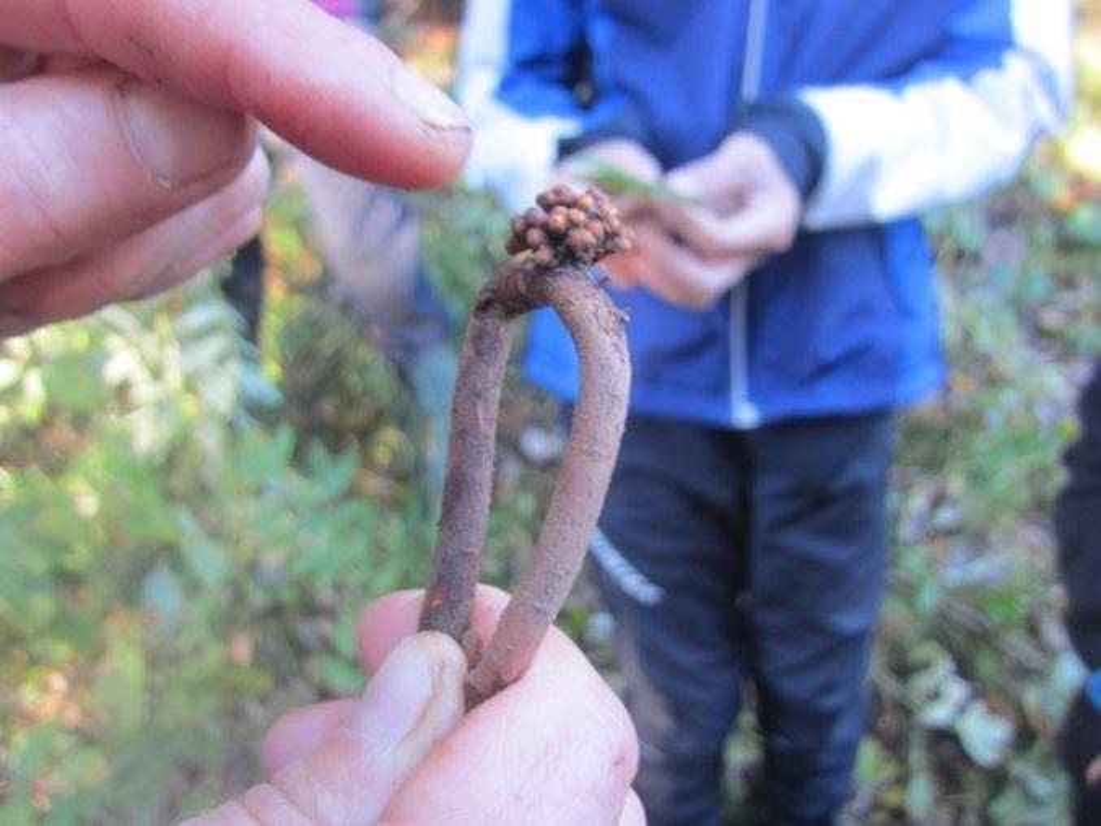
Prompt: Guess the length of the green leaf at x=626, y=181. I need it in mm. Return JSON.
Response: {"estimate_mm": 110}

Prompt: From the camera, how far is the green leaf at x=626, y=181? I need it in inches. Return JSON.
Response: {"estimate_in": 53.2}

